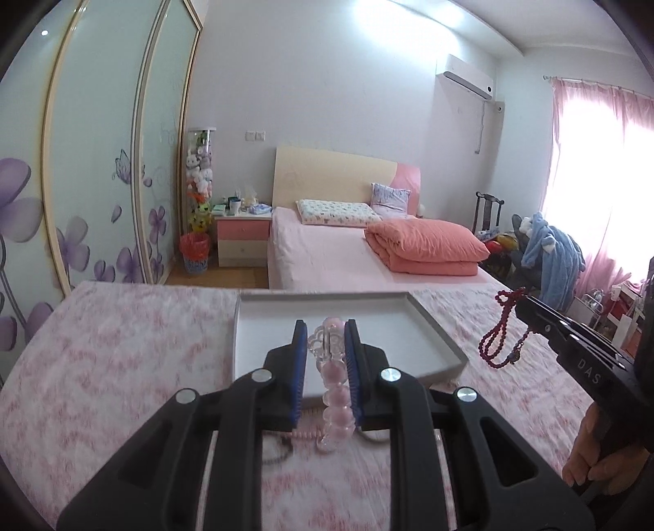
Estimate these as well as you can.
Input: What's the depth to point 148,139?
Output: 45.9 in.
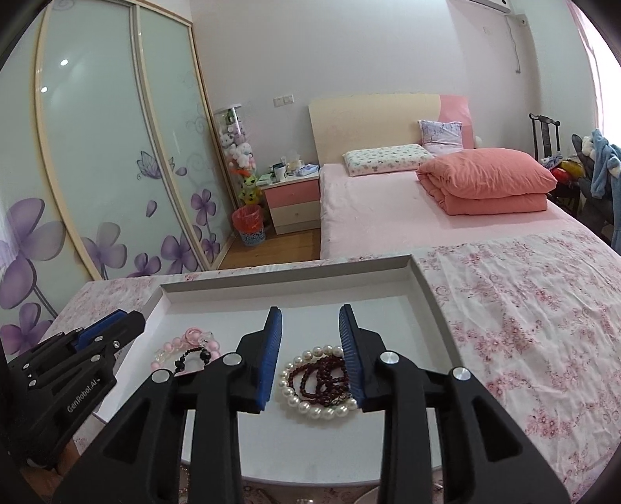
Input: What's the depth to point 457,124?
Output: 64.2 in.
